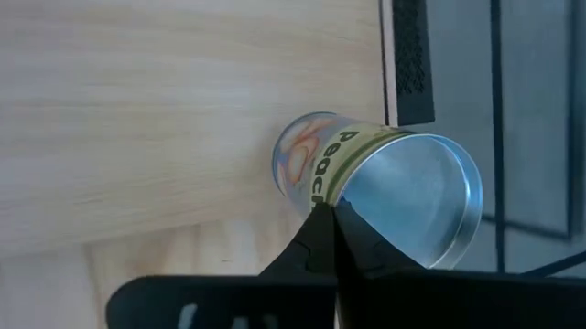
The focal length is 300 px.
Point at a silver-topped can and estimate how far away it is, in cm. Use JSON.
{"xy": [399, 172], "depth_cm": 13.5}
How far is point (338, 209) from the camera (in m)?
0.096
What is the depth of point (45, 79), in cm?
15.5
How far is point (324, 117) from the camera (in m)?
0.173
